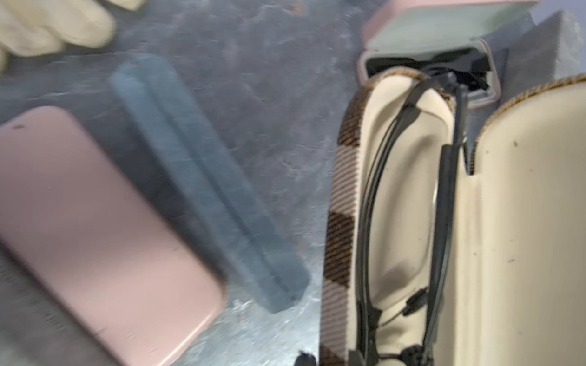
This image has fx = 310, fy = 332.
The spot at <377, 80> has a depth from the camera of 10.5 centimeters.
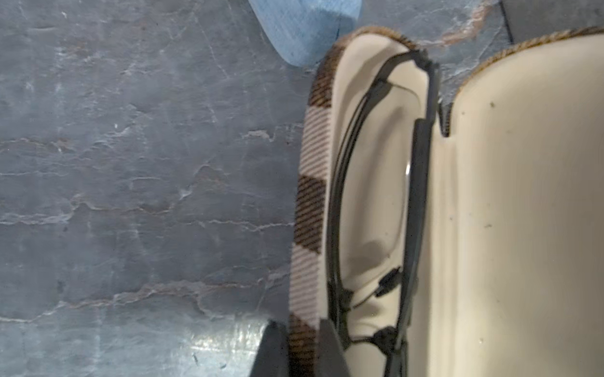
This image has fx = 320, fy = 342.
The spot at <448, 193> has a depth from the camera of 12.3 centimeters.
